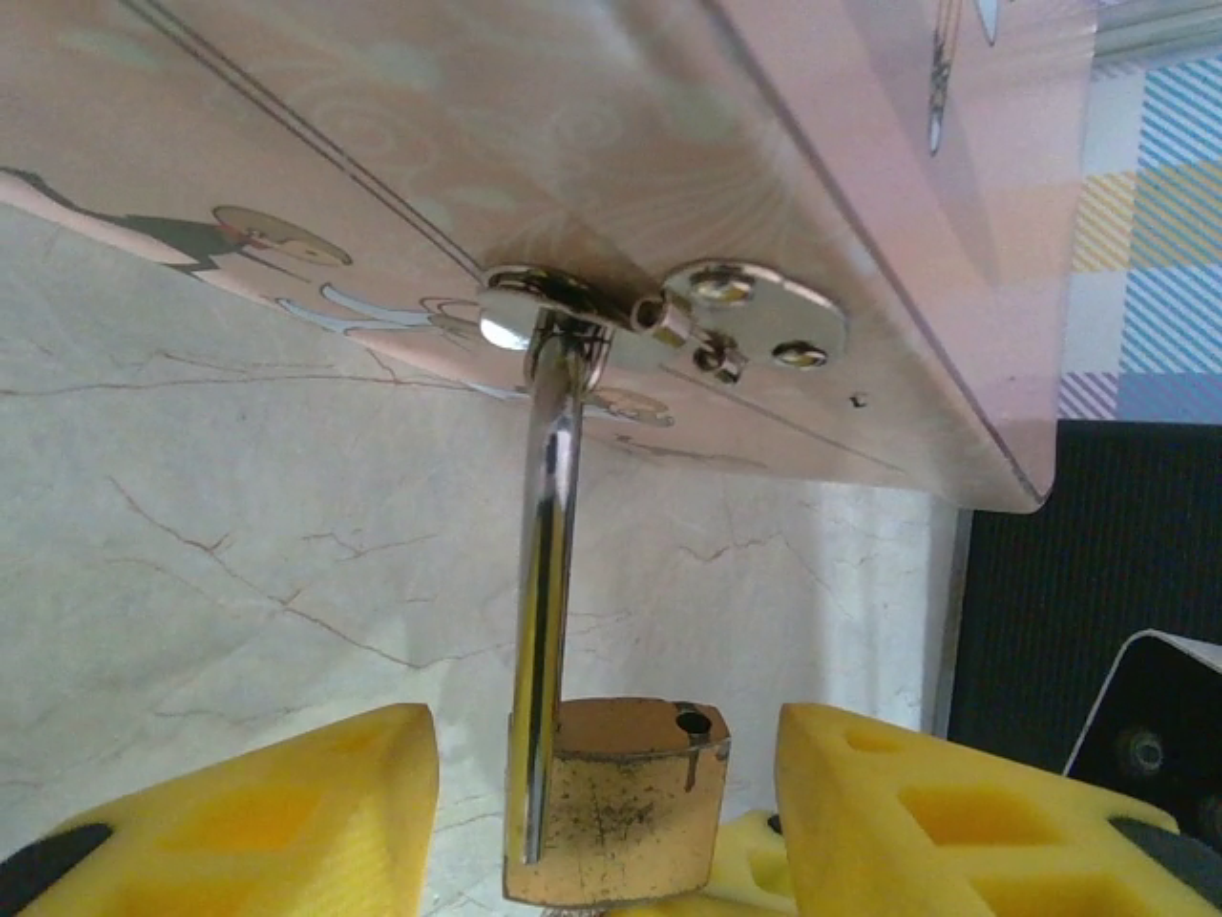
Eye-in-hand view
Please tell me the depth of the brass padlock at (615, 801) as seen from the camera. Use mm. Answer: around 97 mm
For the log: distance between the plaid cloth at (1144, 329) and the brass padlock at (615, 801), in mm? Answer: around 690 mm
